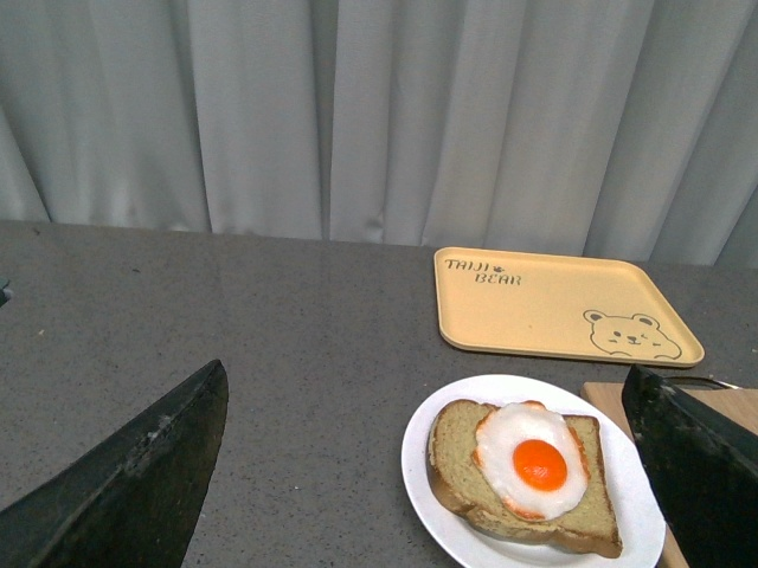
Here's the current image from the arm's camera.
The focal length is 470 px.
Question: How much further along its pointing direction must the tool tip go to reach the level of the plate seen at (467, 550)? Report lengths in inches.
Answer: 4.5

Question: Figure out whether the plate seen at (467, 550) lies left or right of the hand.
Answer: right

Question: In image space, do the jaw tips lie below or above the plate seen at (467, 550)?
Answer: above

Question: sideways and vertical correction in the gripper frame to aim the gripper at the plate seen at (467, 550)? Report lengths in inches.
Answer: right: 2.0; down: 9.9

